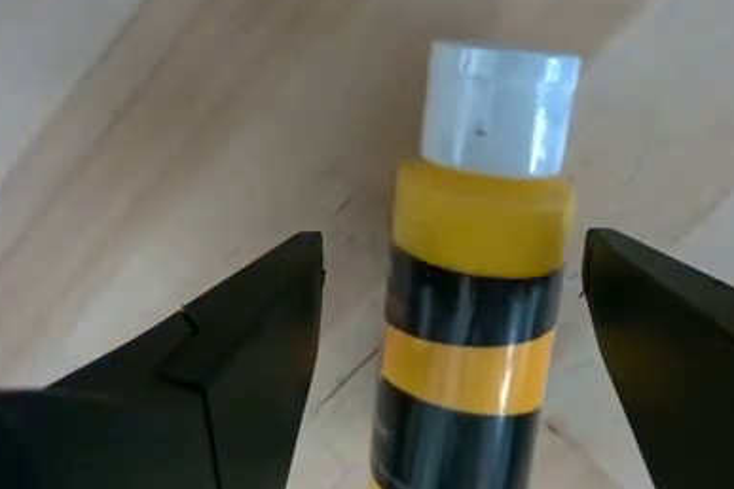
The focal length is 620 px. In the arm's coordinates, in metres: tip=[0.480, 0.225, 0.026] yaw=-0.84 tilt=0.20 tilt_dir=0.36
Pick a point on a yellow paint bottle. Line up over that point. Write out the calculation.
Yellow paint bottle: at (480, 304)
Where the gripper would land: (465, 266)
Offset right in the image ≈ 0.002 m
Offset up in the image ≈ -0.004 m
Image right, in the arm's axes = (cos(yaw), sin(yaw)) = (cos(-0.84), sin(-0.84)) = (0.667, -0.745)
Image up, in the arm's axes = (-sin(yaw), cos(yaw)) = (0.745, 0.667)
Move = offset right · image right + offset up · image up = 0.002 · (0.667, -0.745) + (-0.004) · (0.745, 0.667) = (-0.002, -0.004) m
Target = tip + move = (0.480, 0.225) + (-0.002, -0.004) = (0.478, 0.221) m
Length of the move = √((-0.002)² + (-0.004)²) = 0.004 m
Lined up to begin with (within 0.02 m)? 0.004 < 0.02, so yes
